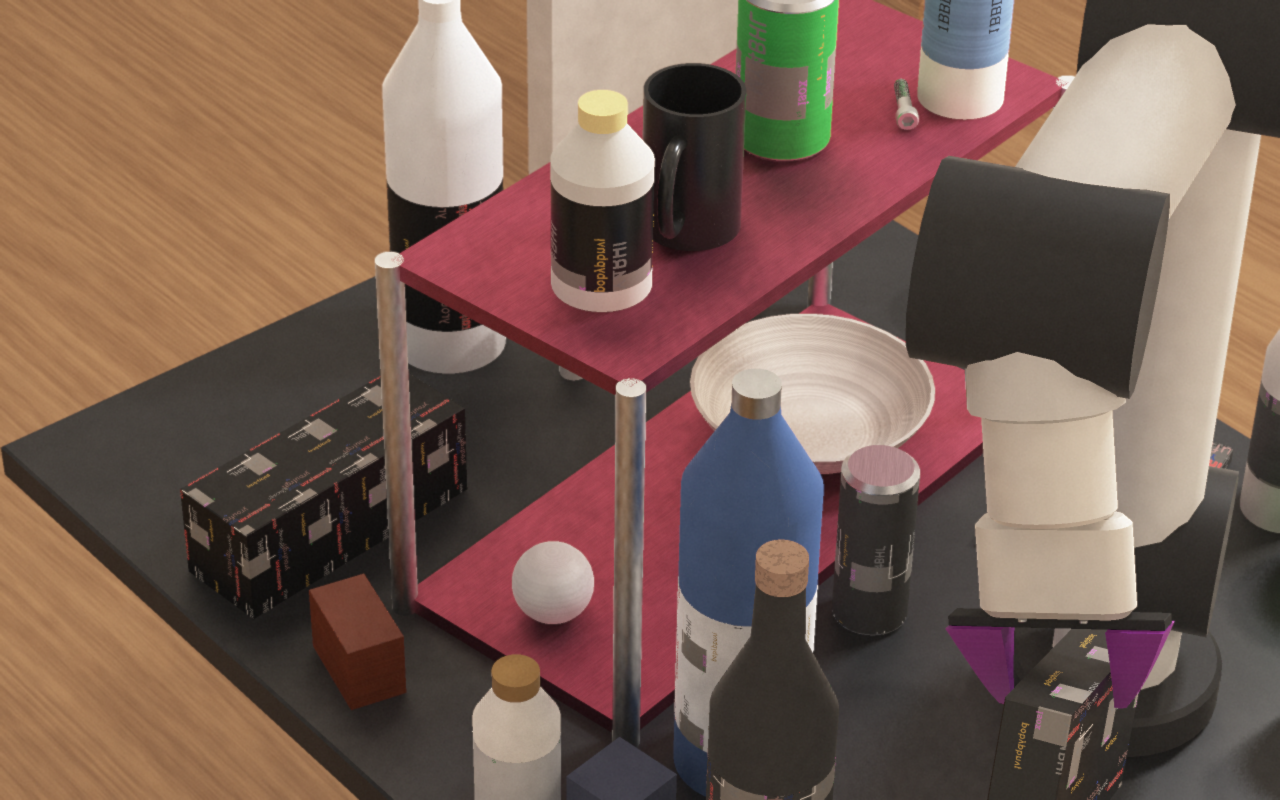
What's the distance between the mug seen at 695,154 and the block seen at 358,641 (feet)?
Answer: About 1.3 ft.
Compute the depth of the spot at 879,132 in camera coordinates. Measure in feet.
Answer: Somewhere near 6.7 ft.
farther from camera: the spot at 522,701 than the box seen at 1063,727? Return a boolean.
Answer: true
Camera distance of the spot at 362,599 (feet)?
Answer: The spot at 362,599 sits about 6.6 ft away.
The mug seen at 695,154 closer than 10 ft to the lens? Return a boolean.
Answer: true
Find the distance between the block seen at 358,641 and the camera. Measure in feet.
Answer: Depth: 6.5 ft.
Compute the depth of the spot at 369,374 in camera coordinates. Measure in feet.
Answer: About 7.5 ft from the camera.
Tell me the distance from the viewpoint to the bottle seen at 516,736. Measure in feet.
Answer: 6.1 ft or so.
